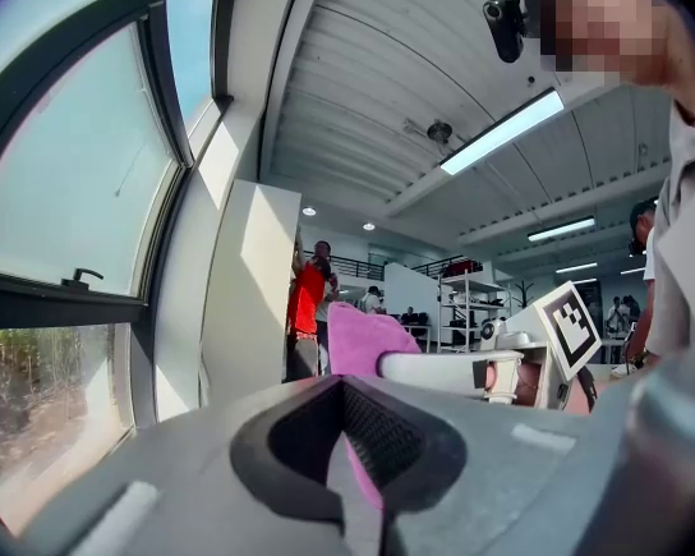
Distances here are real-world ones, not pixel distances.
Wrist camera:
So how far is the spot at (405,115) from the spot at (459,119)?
0.52 metres

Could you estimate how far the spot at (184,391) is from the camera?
0.67 metres

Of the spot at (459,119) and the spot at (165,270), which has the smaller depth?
the spot at (165,270)

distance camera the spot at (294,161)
2.14 metres

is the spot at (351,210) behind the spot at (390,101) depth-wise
yes

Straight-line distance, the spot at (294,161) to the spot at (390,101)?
1.33 metres

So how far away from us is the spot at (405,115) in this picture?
1.45 metres

